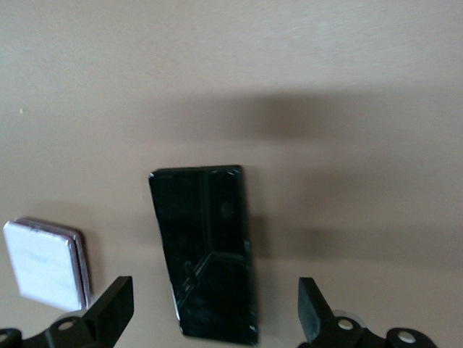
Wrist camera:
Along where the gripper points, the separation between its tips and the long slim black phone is fifty-three millimetres.
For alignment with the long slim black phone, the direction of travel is left.
